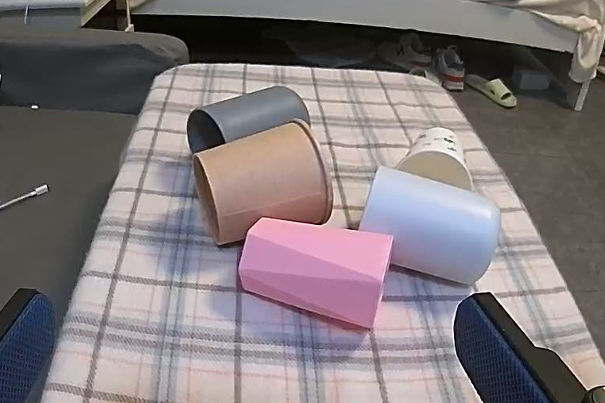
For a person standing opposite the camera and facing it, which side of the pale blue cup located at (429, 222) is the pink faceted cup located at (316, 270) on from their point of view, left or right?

right

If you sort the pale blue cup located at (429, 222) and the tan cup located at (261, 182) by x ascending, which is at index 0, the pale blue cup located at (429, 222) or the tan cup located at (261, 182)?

the tan cup

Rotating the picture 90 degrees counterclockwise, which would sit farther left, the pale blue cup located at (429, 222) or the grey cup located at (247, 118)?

the grey cup

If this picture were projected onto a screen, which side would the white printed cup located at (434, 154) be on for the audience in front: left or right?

right

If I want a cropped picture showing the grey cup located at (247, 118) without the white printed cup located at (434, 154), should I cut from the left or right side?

right

